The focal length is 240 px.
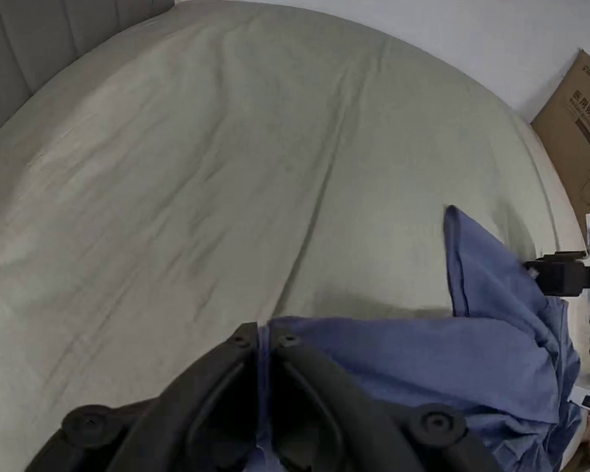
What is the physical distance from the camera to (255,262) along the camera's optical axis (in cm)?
17.4

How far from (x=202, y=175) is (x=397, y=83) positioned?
1.289 ft

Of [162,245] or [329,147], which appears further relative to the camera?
[329,147]

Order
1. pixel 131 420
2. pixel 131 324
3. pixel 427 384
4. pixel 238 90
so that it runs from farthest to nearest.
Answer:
pixel 238 90 → pixel 427 384 → pixel 131 324 → pixel 131 420

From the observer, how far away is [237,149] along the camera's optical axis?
0.715 ft

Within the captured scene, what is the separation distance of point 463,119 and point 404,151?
26.0 centimetres

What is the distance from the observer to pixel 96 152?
0.610 ft

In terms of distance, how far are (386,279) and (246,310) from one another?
11.3cm

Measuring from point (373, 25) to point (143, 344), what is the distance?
959 millimetres

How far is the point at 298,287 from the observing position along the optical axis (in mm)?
173

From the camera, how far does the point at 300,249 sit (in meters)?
0.186

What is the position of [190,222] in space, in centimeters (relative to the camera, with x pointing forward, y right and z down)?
(17.6, -8.0, -1.0)

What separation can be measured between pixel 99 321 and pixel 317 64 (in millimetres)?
440

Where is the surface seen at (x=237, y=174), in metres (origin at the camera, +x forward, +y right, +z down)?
(0.205, -0.049, -0.054)

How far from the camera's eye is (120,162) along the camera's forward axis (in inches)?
7.34

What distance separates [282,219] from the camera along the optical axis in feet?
0.636

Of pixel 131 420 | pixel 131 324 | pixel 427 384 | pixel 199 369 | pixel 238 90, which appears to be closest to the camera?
pixel 131 420

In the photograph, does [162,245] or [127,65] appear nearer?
[162,245]

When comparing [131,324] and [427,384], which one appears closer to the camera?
[131,324]

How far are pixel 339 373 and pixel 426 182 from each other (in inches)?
9.89

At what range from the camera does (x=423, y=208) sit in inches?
9.27

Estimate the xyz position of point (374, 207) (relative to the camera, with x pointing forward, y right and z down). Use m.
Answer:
(0.220, 0.074, -0.026)

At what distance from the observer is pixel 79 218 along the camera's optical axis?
154 mm
